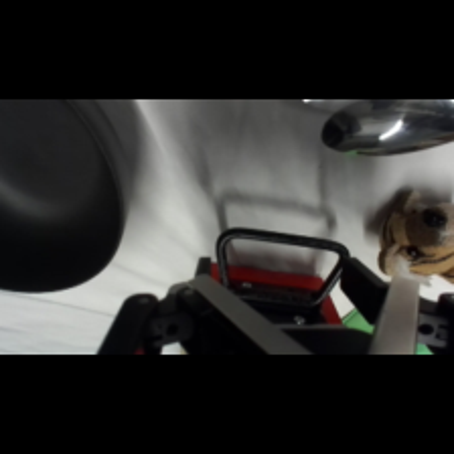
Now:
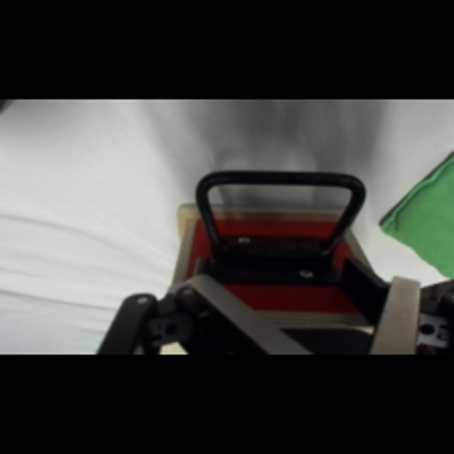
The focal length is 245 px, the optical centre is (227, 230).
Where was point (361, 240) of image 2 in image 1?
hidden
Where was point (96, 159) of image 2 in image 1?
[127, 275]
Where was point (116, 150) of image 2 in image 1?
[143, 272]
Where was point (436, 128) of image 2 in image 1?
hidden
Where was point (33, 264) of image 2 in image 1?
[53, 334]
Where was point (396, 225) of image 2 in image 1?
hidden
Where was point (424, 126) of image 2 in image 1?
hidden
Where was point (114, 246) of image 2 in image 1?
hidden
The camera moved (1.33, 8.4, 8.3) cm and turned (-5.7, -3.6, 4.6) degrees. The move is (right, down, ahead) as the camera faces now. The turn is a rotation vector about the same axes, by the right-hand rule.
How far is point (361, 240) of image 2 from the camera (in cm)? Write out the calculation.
Same point in image 1: hidden, so can't triangulate
Estimated depth ≈ 23.0 cm
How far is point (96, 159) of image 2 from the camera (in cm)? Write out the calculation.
Same point in image 1: (127, 275)
Lens distortion: small
Without the rotation = (127, 275) rotated by (5.7, 3.6, -4.6) degrees = (149, 256)
Shift in y = 256 - 159 = 97 px
Pixels from centre = 256 - 230 = 26 px
Depth = (focal length * move down - pixels from centre * move ahead) / shift = (245 * 8.4 - 26 * 8.3) / 97 = (2058 - 215.8) / 97 = 1842.2 / 97 = 19.0 cm
